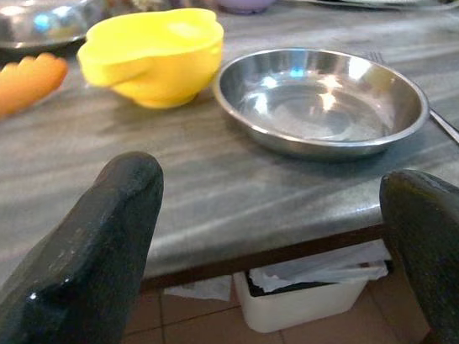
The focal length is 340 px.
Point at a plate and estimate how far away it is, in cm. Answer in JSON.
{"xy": [319, 103], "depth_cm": 30.1}
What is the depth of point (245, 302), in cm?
77.8
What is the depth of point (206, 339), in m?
0.803
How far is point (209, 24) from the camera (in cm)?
29.3
